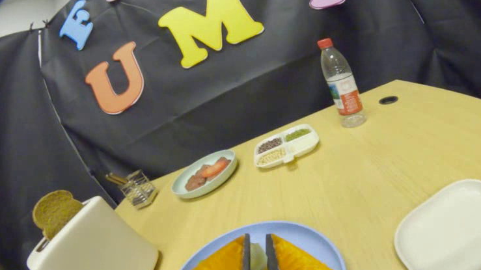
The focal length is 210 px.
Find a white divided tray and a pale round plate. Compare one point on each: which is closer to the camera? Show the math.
White divided tray: pixel (298, 146), depth: about 48.3 cm
Pale round plate: pixel (211, 157), depth: about 65.7 cm
Depths: 48.3 < 65.7
Answer: white divided tray
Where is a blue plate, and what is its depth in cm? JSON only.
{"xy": [312, 242], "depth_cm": 20.1}
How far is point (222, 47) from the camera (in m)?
0.720
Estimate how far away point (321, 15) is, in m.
0.661
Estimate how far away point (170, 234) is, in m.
0.372
